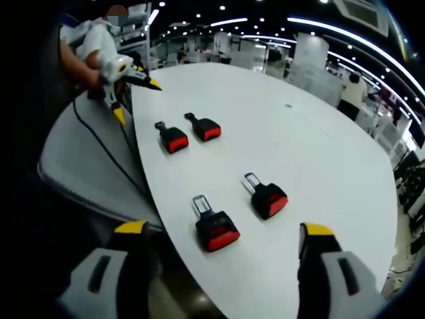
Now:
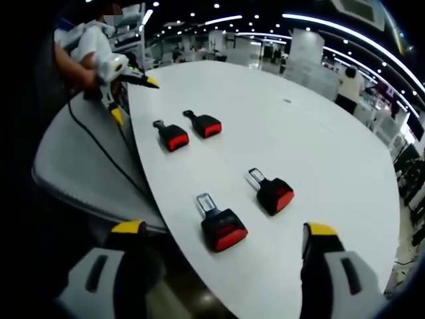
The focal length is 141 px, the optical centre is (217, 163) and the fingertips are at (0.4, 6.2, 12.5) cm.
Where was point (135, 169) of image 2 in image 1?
[136, 169]
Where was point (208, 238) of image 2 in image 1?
[202, 239]
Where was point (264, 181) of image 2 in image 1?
[259, 185]
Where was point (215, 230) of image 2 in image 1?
[208, 231]
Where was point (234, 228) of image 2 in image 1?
[226, 229]
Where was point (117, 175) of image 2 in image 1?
[118, 174]
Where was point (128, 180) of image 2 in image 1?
[128, 179]
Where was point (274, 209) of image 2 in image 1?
[267, 213]
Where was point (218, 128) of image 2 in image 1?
[218, 132]
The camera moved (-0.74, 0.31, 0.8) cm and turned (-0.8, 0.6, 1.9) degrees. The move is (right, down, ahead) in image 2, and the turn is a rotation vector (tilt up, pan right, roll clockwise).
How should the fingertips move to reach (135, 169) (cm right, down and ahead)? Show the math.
Match in image 1: (136, 169)
Lens distortion: too large to triangulate
Depth by eye ≈ 26.6 cm
Right of the camera ≈ -17.4 cm
Down from the camera ≈ 1.4 cm
From the fingertips = (right, down, depth) − fingertips = (-17.4, 1.4, 26.6) − (0.4, 6.2, 12.5) = (-17.8, -4.8, 14.1) cm
If I closed now, would that point be between the fingertips? no
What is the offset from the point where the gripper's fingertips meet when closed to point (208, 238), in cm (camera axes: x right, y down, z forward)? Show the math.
Match in image 1: (202, 239)
Lens distortion: too large to triangulate
Depth by eye ≈ 16.0 cm
Right of the camera ≈ -1.0 cm
Down from the camera ≈ 9.6 cm
From the fingertips = (right, down, depth) − fingertips = (-1.0, 9.6, 16.0) − (0.4, 6.2, 12.5) = (-1.4, 3.4, 3.5) cm
If I closed now, would that point be between the fingertips? no
